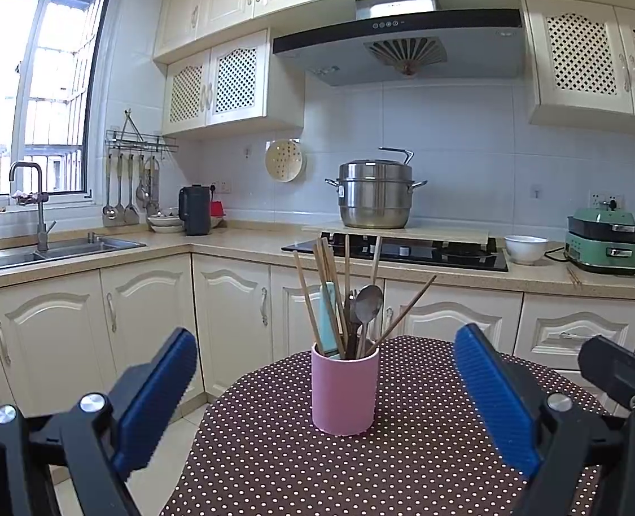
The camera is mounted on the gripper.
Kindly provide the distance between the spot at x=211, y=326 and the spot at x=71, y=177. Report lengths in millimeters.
Approx. 1070 millimeters.

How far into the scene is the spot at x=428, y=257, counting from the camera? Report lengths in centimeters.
Approx. 108.5 centimeters.

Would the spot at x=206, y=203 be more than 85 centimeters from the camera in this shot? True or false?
True.

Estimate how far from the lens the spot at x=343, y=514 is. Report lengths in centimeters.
Approx. 26.4 centimeters.

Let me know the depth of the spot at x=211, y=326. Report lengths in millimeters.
Approx. 1376 millimeters.

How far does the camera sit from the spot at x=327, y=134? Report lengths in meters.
Approx. 1.626 meters.

